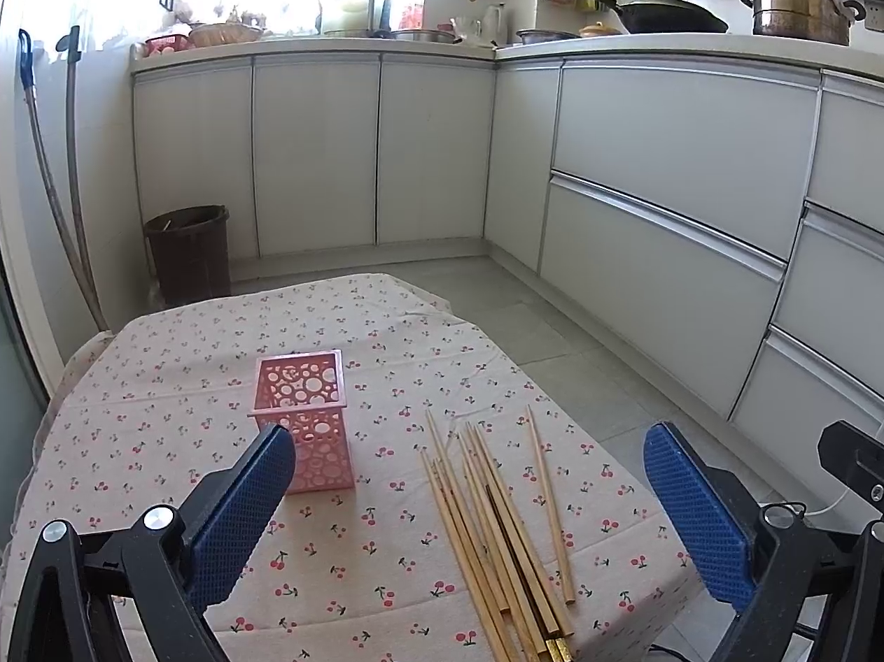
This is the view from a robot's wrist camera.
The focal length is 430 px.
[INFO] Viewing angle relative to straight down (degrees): 60
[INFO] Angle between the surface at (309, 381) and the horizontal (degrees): 82
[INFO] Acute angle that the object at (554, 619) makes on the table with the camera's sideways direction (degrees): 78
